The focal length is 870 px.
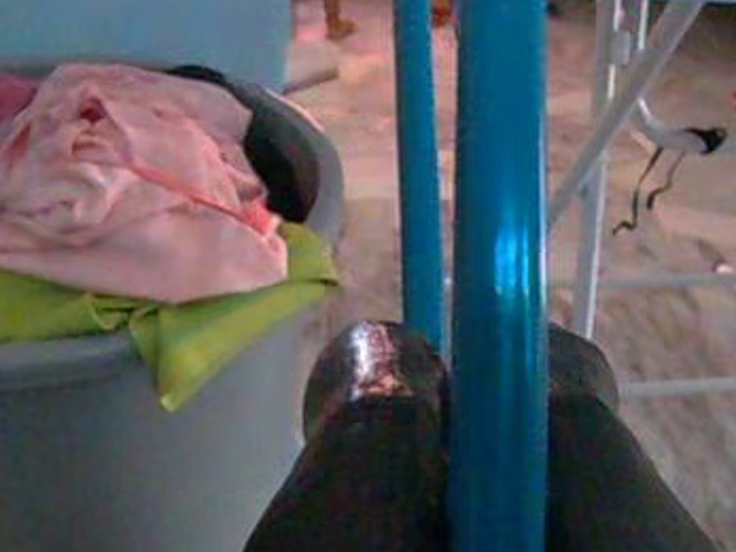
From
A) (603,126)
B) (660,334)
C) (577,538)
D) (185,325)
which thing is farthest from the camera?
(660,334)

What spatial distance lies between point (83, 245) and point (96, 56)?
0.942 ft

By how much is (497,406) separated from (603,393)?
0.02m

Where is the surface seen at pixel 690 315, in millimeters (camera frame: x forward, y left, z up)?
(1367, -518, -63)

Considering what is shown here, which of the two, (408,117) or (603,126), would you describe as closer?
(408,117)

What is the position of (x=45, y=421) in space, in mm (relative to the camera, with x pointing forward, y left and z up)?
(383, 143, -65)

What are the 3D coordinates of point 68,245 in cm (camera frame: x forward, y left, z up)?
(39.5, 13.5, 1.4)

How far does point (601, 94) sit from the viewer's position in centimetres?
89.0

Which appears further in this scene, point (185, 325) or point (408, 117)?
point (185, 325)

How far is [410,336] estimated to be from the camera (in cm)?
9.2

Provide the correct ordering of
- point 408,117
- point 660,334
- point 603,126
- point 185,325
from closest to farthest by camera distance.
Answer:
1. point 408,117
2. point 185,325
3. point 603,126
4. point 660,334

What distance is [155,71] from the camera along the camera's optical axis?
1.983ft

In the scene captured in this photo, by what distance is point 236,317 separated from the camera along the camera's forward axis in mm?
381

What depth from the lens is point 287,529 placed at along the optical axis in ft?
0.21

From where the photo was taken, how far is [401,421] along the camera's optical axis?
2.86 inches

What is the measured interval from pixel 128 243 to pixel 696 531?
35.2cm

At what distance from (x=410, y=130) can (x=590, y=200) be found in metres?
0.87

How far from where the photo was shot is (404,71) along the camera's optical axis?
13.5 cm

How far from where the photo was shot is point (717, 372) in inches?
49.69

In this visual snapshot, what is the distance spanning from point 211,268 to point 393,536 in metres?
0.33

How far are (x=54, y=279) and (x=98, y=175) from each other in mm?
54

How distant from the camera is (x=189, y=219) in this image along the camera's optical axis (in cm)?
40.0

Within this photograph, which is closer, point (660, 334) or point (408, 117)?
point (408, 117)
